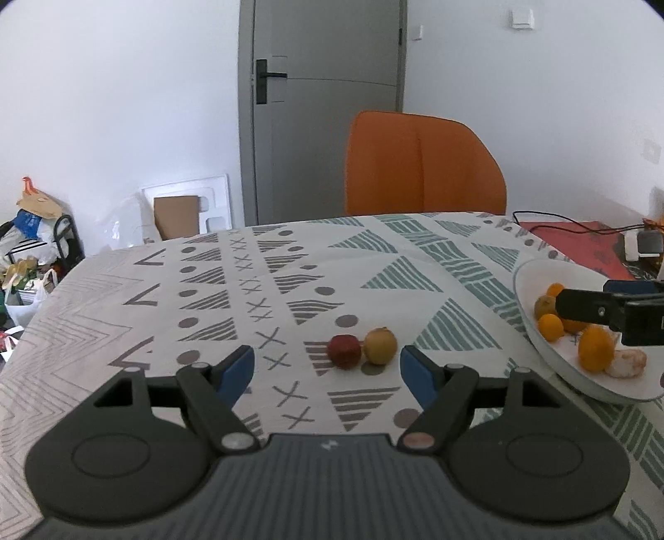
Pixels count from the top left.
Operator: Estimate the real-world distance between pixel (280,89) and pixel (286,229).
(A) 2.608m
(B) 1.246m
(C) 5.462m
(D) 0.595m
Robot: (B)
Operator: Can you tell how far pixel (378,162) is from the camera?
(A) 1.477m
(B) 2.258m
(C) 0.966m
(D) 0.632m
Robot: (D)
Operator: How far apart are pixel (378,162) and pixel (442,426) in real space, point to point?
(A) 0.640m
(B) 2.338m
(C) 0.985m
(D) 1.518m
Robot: (A)
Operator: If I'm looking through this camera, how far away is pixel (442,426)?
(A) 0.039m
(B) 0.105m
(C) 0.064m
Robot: (C)
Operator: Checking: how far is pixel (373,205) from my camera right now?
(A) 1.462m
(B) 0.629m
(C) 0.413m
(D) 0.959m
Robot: (B)
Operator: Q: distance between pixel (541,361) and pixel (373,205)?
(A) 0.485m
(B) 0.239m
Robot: (A)
